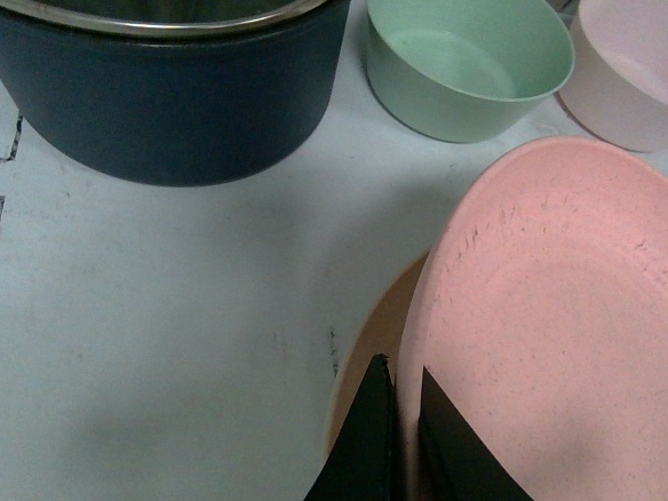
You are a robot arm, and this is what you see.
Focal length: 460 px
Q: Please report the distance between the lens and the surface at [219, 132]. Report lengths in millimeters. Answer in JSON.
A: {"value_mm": 187}
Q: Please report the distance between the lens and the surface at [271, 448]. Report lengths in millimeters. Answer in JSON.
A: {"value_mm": 168}
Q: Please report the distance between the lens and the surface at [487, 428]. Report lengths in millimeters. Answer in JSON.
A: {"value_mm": 122}
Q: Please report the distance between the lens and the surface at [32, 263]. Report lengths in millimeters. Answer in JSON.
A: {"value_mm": 188}
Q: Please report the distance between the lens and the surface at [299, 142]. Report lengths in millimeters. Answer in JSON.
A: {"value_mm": 236}
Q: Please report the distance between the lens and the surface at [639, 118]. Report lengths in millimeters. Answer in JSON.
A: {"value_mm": 268}
